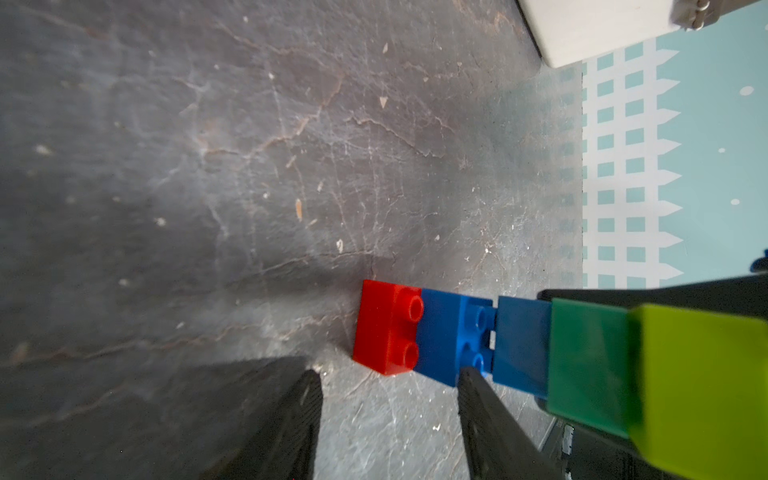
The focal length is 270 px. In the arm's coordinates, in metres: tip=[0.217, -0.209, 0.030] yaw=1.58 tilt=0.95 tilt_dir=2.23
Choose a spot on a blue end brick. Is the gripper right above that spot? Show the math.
Blue end brick: pixel (457, 324)
Going straight down, the gripper lands at: (366, 375)
Offset right in the image ≈ 0.020 m
Offset up in the image ≈ 0.019 m
Image right, in the arm's axes = (cos(yaw), sin(yaw)) = (cos(1.58), sin(1.58)) = (-0.009, 1.000)
Image up, in the arm's axes = (-sin(yaw), cos(yaw)) = (-1.000, -0.009)
Move = offset right × image right + offset up × image up = 0.020 × (-0.009, 1.000) + 0.019 × (-1.000, -0.009) = (-0.019, 0.020) m
Goal = tip + move = (0.217, -0.209) + (-0.019, 0.020) = (0.198, -0.189) m
Distance to move = √((-0.019)² + 0.020²) = 0.028 m
Lined up (within 0.02 m)? 0.028 ≥ 0.02, so no
